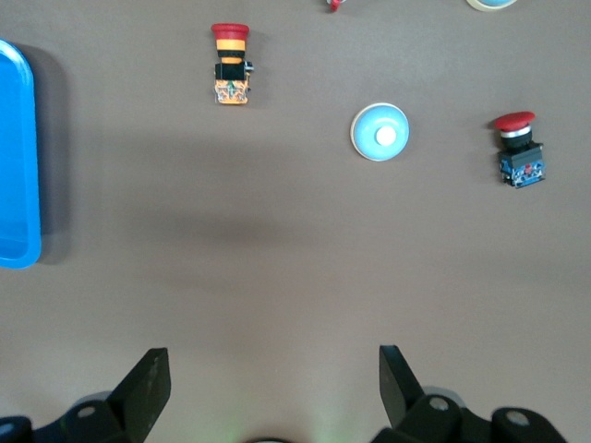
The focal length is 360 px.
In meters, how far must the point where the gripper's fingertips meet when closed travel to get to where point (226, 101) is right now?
0.289

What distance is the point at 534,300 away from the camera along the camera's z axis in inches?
18.43

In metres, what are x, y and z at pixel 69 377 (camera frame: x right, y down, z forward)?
(-0.342, 0.233, 0.531)

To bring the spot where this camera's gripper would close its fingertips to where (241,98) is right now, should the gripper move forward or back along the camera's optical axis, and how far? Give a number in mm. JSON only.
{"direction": "forward", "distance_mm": 209}

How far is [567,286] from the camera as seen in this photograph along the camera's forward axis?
18.13 inches

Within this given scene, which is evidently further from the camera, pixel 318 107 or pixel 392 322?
pixel 392 322

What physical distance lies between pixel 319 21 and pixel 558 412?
632 millimetres

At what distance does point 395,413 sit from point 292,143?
0.332 m

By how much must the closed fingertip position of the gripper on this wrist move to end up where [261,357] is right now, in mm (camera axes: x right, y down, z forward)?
(-40, 132, 345)

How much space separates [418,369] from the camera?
0.508 m

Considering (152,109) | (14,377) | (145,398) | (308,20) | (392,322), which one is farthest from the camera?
(14,377)

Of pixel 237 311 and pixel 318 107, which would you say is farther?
pixel 237 311

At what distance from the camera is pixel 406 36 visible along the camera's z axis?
1.228 feet

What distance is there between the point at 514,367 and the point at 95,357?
0.604m

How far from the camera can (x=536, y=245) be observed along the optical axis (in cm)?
44.4

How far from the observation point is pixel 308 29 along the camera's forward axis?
1.228 feet

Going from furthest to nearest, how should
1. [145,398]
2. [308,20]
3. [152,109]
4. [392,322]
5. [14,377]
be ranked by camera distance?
[14,377]
[392,322]
[152,109]
[308,20]
[145,398]

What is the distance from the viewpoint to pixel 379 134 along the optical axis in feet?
1.211

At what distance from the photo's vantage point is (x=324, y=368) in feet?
1.680

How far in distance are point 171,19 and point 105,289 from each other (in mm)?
346

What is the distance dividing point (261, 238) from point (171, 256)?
12.1 cm

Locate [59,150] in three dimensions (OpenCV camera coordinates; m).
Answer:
(-0.284, -0.086, 0.422)

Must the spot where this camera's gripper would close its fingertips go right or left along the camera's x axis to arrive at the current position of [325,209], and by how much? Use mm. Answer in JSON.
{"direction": "right", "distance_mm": 45}

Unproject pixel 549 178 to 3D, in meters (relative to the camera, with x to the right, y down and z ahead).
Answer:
(0.297, -0.052, 0.417)

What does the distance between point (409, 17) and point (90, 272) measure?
49.2 centimetres

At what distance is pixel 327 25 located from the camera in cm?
37.3

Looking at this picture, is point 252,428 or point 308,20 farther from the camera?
point 252,428
